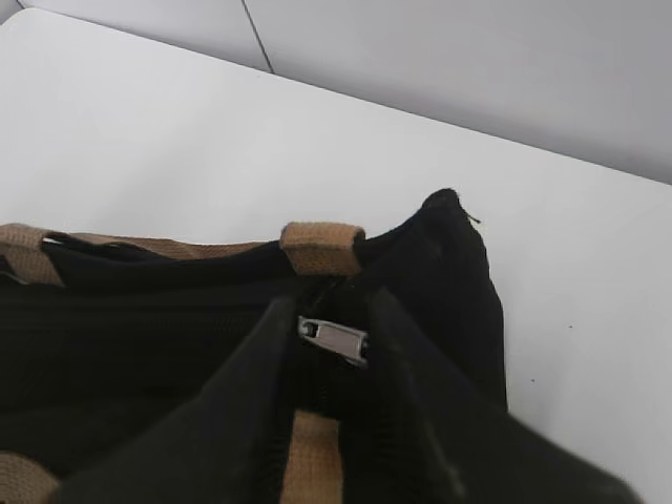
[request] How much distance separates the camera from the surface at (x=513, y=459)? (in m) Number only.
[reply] 0.062
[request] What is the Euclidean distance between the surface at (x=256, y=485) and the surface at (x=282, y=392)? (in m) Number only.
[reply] 0.029
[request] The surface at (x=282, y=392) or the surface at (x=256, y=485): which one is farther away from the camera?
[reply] surface at (x=282, y=392)
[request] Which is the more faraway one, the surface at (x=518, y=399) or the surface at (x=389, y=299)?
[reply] surface at (x=518, y=399)
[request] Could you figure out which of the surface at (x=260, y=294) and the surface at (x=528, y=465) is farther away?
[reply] surface at (x=260, y=294)
